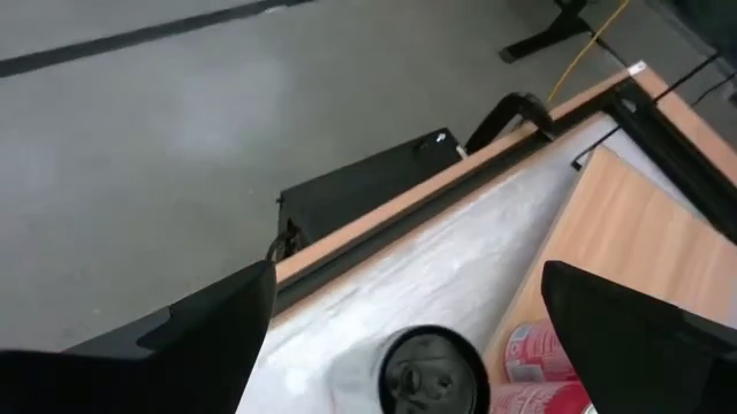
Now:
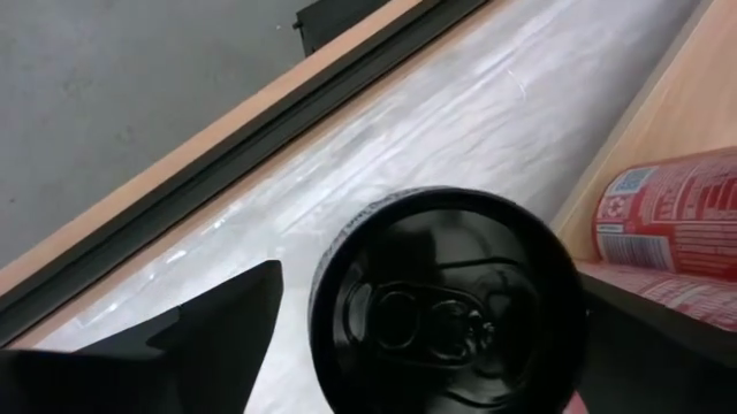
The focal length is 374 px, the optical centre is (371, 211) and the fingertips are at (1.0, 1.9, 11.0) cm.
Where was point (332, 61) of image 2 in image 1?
[334, 248]
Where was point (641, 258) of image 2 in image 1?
[529, 377]
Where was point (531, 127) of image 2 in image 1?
[462, 296]
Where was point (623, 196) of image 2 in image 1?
[517, 341]
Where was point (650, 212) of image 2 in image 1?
[530, 350]
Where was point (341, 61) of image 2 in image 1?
[338, 251]
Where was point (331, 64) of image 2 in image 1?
[334, 251]
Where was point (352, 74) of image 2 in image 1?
[344, 259]
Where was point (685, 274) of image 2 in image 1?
[547, 382]
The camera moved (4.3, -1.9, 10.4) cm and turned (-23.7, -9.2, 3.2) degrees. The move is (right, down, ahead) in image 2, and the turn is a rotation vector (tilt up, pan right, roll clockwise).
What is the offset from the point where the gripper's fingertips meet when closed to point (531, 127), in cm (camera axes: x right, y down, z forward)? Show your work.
Same point in image 1: (462, 296)
Lens distortion: small
Without the rotation = (462, 296) rotated by (23.7, 9.2, -3.2) degrees = (529, 132)
Parallax in y = 132 - 127 = 5 px, too small to triangulate
Depth by eye: about 23.3 cm
Right of the camera = (x - centre x) * depth / focal length = (531 - 371) * 23.3 / 374 = 10.0 cm
Down from the camera = (y - centre y) * depth / focal length = (127 - 211) * 23.3 / 374 = -5.2 cm
From the fingertips = (right, down, depth) - fingertips = (10.0, -5.2, 23.3) - (1.0, 1.9, 11.0) = (9.0, -7.1, 12.3) cm
Between the fingers? no
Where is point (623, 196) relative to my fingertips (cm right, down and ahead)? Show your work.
Same point in image 1: (517, 341)
Lens distortion: small
Without the rotation = (517, 341) rotated by (23.7, 9.2, -3.2) degrees = (585, 175)
Parallax in x = 585 - 623 = -38 px
Pixels from centre = 585 - 371 = 214 px
Depth = (focal length * move right - pixels from centre * move ahead) / parallax = (374 * 4.3 - 214 * 10.4) / (-38) = (1608.2 - 2225.6) / (-38) = -617.4 / (-38) = 16.2 cm
Right of the camera = (x - centre x) * depth / focal length = (623 - 371) * 16.2 / 374 = 10.9 cm
Down from the camera = (y - centre y) * depth / focal length = (196 - 211) * 16.2 / 374 = -0.6 cm
From the fingertips = (right, down, depth) - fingertips = (10.9, -0.6, 16.2) - (1.0, 1.9, 11.0) = (9.9, -2.5, 5.2) cm
Between the fingers? no
